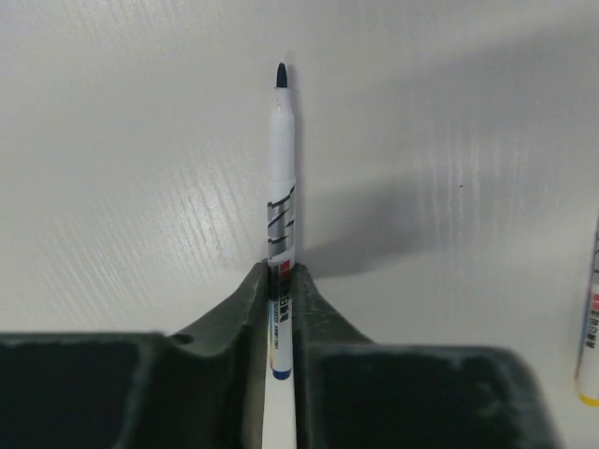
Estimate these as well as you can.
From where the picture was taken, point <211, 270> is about fifteen centimetres away.
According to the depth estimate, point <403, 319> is sixteen centimetres from the camera.
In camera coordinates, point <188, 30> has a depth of eleven centimetres.
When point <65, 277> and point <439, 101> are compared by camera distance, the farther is point <65, 277>.
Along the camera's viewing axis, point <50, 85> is twelve centimetres out.
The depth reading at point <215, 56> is eleven centimetres.
